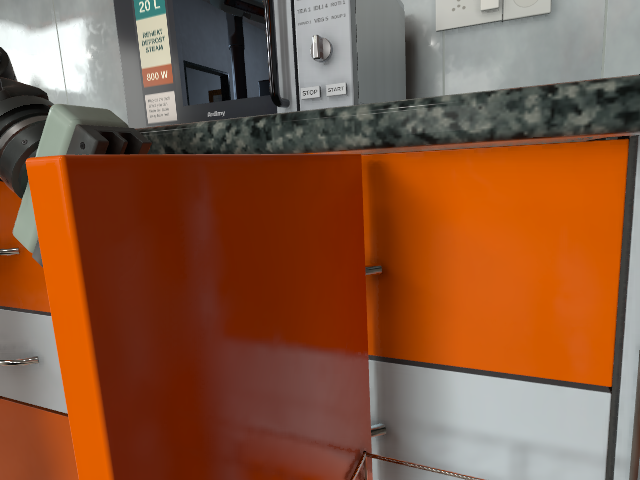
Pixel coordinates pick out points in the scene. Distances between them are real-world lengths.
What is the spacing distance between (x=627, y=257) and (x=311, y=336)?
0.266 metres

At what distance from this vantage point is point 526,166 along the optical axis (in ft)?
1.172

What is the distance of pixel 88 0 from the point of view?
1.263m

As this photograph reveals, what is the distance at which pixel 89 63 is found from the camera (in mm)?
1305

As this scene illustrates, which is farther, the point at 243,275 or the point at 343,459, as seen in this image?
the point at 343,459

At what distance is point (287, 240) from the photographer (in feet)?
0.806

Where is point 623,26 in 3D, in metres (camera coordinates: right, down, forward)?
(0.550, -0.387, 0.785)

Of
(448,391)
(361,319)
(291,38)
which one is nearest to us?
(361,319)

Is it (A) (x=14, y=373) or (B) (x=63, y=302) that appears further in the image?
(A) (x=14, y=373)

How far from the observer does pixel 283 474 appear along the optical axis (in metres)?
0.247

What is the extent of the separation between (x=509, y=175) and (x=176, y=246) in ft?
0.976

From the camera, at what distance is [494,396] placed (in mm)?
402

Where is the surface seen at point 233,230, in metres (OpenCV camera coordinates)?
(-0.039, -0.004, 0.197)

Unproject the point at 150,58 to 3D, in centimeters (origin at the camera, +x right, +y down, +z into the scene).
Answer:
(-28.6, -30.6, 73.2)

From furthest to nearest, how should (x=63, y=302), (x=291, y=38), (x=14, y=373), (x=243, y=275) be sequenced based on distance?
1. (x=14, y=373)
2. (x=291, y=38)
3. (x=243, y=275)
4. (x=63, y=302)

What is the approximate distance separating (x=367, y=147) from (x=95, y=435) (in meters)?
0.313

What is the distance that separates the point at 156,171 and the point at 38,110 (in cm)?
22.3

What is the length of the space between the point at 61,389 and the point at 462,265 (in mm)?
627

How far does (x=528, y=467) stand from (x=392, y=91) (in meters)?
0.632

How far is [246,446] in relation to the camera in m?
0.211

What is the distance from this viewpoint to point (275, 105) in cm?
62.9

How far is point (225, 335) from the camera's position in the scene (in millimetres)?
193

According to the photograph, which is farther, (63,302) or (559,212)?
(559,212)
